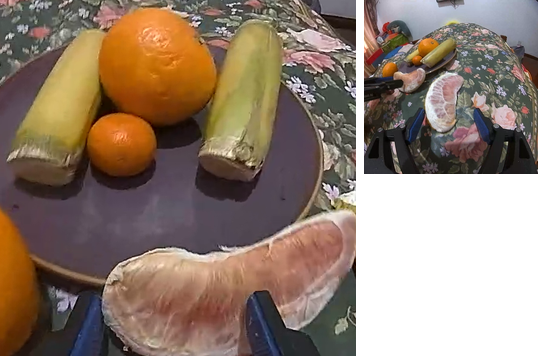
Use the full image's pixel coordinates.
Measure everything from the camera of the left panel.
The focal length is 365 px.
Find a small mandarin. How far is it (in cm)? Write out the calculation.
Pixel: (121, 144)
Edge pixels: (86, 145), (156, 145)
Apparent size = 156 - 86 = 70 px
True size: about 3.4 cm
Distance from the camera = focal length * true size / apparent size = 365 * 3.4 / 70 = 17.7 cm
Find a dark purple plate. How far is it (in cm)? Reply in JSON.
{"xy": [154, 218], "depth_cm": 17.1}
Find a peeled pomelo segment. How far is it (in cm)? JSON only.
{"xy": [225, 289], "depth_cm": 12.2}
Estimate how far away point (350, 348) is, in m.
0.137
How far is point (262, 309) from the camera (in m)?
0.105
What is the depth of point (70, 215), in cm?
16.7
